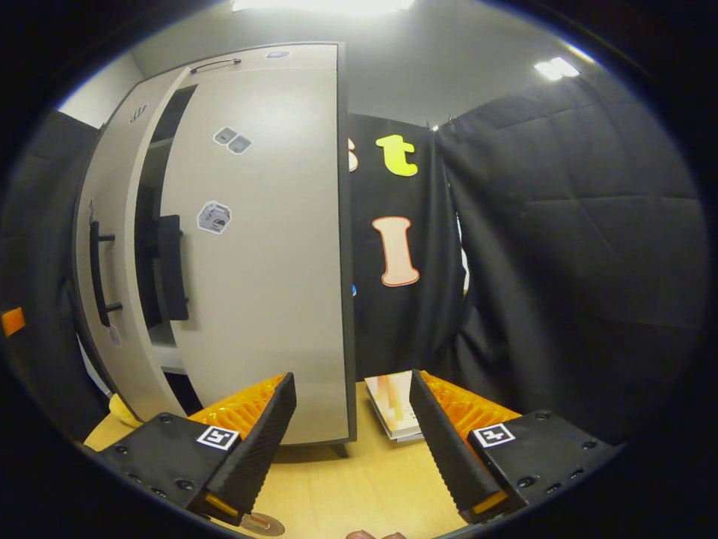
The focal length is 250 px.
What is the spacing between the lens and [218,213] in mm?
273

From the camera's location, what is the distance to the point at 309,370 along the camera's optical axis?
13.01 inches

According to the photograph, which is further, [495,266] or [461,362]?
[461,362]

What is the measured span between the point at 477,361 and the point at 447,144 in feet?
3.767

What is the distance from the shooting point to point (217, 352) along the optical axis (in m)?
0.293

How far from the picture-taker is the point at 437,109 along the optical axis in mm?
1073

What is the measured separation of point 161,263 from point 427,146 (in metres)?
1.238

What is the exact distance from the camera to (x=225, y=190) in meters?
0.271

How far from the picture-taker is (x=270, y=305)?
306 mm

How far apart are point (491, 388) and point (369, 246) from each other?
0.855 metres

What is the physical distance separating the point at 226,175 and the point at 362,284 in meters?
0.686

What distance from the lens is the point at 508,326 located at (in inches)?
28.95

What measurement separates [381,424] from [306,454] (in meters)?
0.237

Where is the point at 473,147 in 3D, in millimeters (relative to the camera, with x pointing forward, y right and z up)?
(807, 491, 590)

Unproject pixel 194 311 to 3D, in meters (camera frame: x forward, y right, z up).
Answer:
(0.278, -0.234, -0.067)

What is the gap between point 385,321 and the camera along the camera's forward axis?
920 mm

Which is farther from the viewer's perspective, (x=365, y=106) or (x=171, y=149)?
(x=365, y=106)

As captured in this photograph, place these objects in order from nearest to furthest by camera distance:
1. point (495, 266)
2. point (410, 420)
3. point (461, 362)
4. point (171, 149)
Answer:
1. point (171, 149)
2. point (410, 420)
3. point (495, 266)
4. point (461, 362)

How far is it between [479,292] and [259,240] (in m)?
0.915

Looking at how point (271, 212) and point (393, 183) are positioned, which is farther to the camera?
point (393, 183)

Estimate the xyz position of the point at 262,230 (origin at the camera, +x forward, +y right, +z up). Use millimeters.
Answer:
(291, -126, 59)

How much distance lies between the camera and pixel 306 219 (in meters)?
0.303

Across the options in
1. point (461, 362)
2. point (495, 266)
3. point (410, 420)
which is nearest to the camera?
point (410, 420)
